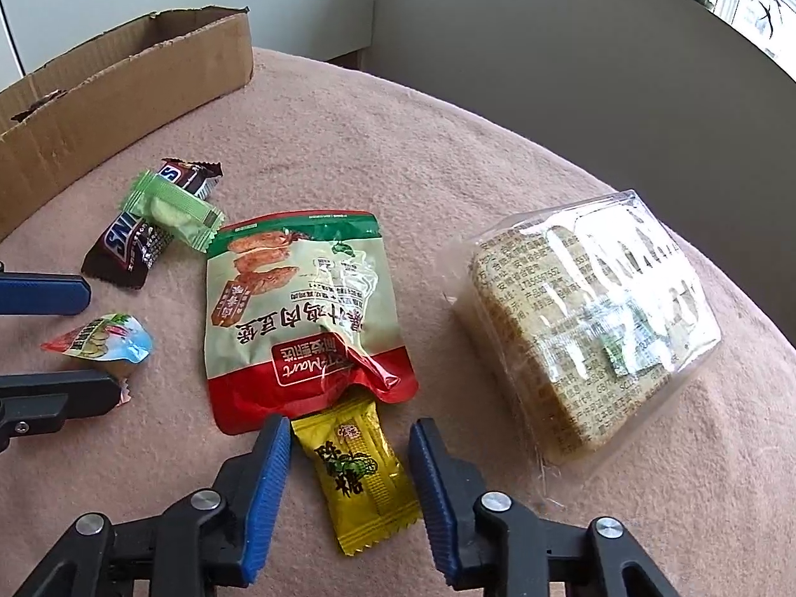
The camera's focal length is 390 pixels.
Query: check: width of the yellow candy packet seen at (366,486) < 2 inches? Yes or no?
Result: Yes.
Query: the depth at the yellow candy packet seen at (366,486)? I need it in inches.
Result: I'd say 4.2 inches.
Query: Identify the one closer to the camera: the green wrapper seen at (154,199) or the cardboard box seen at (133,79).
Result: Pretty sure it's the green wrapper.
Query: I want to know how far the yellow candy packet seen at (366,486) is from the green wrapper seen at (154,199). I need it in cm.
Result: Somewhere around 14.3 centimeters.
